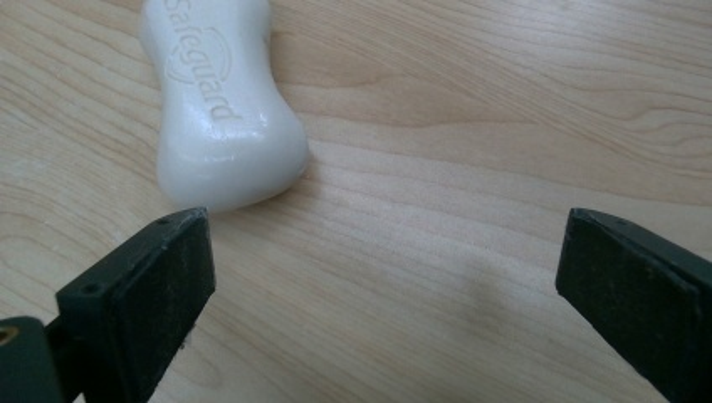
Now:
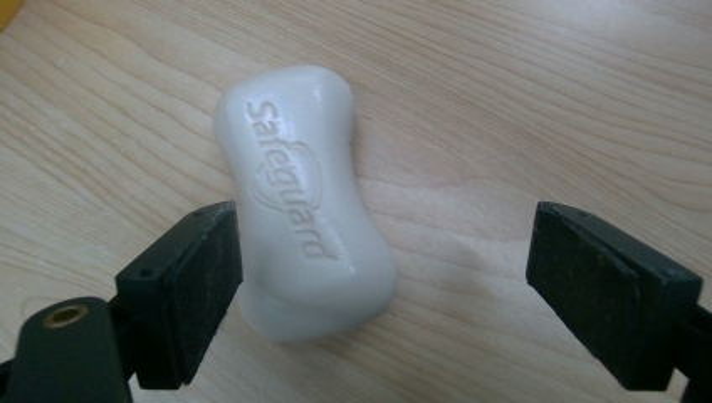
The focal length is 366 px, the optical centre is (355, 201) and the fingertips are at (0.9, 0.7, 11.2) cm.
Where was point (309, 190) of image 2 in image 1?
[218, 66]
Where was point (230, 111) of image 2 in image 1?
[148, 6]
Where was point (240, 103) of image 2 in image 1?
[158, 0]
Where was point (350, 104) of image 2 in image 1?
[264, 8]
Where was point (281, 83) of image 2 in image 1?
out of view
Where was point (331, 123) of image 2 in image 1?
[241, 14]
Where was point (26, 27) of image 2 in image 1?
out of view
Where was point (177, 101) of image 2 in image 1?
[112, 31]
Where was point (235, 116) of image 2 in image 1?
[153, 10]
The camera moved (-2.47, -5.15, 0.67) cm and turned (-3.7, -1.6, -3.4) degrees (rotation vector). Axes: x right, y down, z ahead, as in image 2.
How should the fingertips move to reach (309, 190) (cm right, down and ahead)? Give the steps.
In image 1: (218, 66)
Lens distortion: small
Without the rotation = (218, 66) rotated by (3.7, 1.6, 3.4) degrees = (235, 32)
Parallax in y = 32 - 190 = -158 px
Pixels from centre = 32 - 201 = -169 px
Depth = (focal length * move down - pixels from centre * move ahead) / parallax = (366 * (-5.15) - (-169) * 0.67) / (-158) = (-1884.9 - (-113.23)) / (-158) = -1771.67 / (-158) = 11.2 cm
Right of the camera = (x - centre x) * depth / focal length = (309 - 355) * 11.2 / 366 = -1.4 cm
Down from the camera = (y - centre y) * depth / focal length = (190 - 201) * 11.2 / 366 = -0.3 cm
Offset = (right, down, depth) - fingertips = (-1.4, -0.3, 11.2) - (0.9, 0.7, 11.2) = (-2.3, -1.0, 0.0) cm
Would closing now pinch that exact spot? maybe
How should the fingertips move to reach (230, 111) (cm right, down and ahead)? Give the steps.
In image 1: (148, 6)
Lens distortion: small
Without the rotation = (148, 6) rotated by (3.7, 1.6, 3.4) degrees = (166, -34)
Parallax in y = -34 - 111 = -145 px
Pixels from centre = -34 - 201 = -235 px
Depth = (focal length * move down - pixels from centre * move ahead) / parallax = (366 * (-5.15) - (-235) * 0.67) / (-145) = (-1884.9 - (-157.45)) / (-145) = -1727.45 / (-145) = 11.9 cm
Right of the camera = (x - centre x) * depth / focal length = (230 - 355) * 11.9 / 366 = -4.1 cm
Down from the camera = (y - centre y) * depth / focal length = (111 - 201) * 11.9 / 366 = -2.9 cm
Offset = (right, down, depth) - fingertips = (-4.1, -2.9, 11.9) - (0.9, 0.7, 11.2) = (-5.0, -3.6, 0.7) cm
Would closing now pinch that exact spot? no
